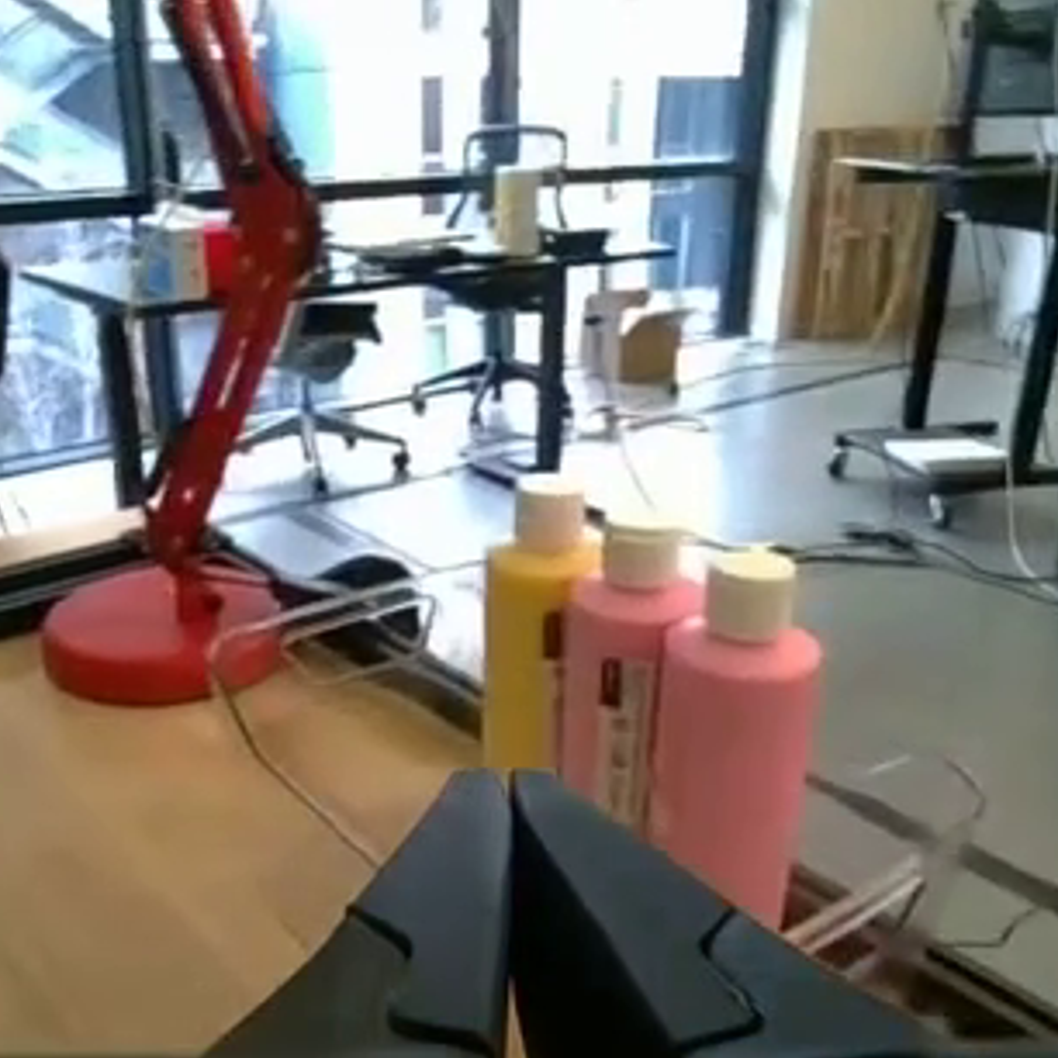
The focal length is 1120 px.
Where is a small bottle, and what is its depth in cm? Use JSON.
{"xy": [741, 672], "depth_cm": 34.5}
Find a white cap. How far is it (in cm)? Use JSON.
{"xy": [748, 575], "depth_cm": 34.5}
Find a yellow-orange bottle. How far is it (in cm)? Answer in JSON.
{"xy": [534, 568], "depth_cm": 42.4}
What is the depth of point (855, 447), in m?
3.640
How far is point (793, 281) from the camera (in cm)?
528.5
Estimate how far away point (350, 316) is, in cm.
351.9
